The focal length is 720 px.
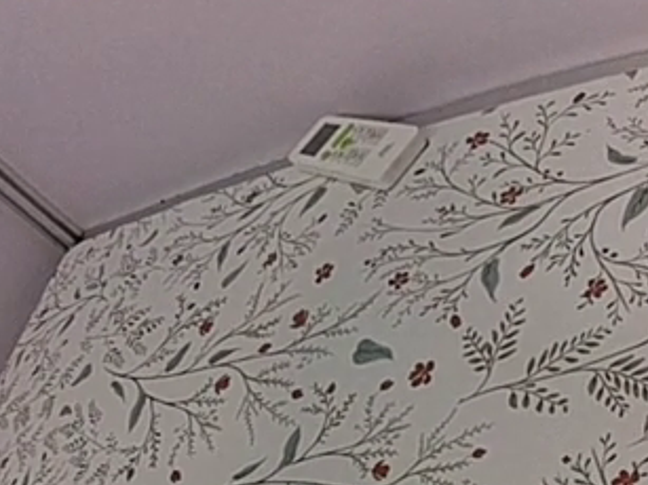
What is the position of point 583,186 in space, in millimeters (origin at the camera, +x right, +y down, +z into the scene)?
(155, -36, 414)

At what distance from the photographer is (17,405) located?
2.364ft

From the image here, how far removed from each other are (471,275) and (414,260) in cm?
5.2

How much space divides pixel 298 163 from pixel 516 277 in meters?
0.268

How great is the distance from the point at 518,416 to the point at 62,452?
0.431 m

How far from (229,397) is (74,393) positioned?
233 millimetres

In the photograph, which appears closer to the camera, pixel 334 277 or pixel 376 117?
pixel 334 277

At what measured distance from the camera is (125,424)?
0.556 meters

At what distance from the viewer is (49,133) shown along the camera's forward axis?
80.2 cm

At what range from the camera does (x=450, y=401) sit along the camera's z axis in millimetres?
371

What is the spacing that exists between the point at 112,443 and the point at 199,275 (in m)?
0.166

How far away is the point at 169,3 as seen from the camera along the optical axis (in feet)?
1.979

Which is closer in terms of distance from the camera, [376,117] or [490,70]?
[490,70]

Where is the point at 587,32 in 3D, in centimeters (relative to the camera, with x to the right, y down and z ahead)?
(18.9, -15.9, 49.3)

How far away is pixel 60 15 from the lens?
2.135 ft

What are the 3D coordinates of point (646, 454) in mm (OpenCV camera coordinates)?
(140, 91, 282)

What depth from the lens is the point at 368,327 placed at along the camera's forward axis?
1.476 feet

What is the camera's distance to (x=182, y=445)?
1.608ft

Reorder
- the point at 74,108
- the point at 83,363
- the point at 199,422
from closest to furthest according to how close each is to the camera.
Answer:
the point at 199,422 < the point at 83,363 < the point at 74,108

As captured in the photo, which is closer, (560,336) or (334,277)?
(560,336)

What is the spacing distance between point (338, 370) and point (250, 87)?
1.045 feet

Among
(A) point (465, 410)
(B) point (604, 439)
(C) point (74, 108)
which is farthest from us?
(C) point (74, 108)

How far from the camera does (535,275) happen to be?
15.41 inches
